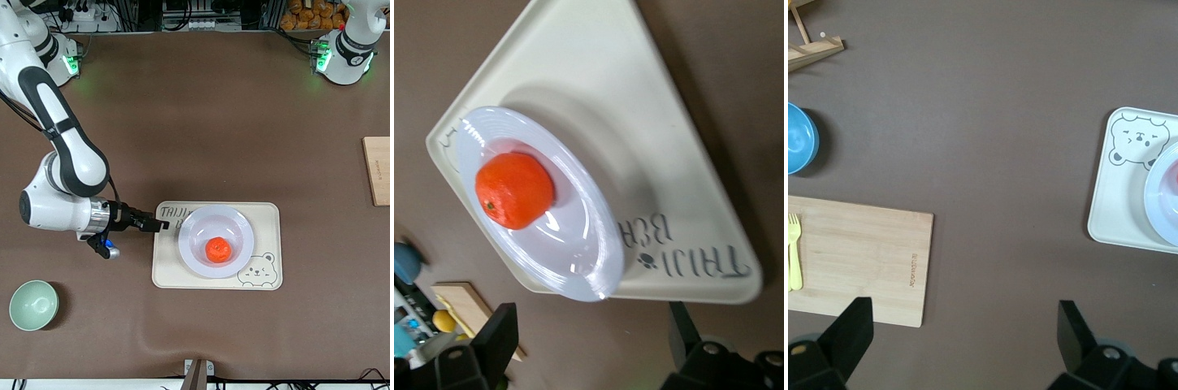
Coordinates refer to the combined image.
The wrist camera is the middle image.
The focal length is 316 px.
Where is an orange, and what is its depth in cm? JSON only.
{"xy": [512, 190], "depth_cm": 27.8}
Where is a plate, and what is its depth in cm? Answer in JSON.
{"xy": [590, 244], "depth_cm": 32.8}
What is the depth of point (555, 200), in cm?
33.4
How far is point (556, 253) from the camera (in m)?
0.370
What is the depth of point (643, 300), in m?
0.346
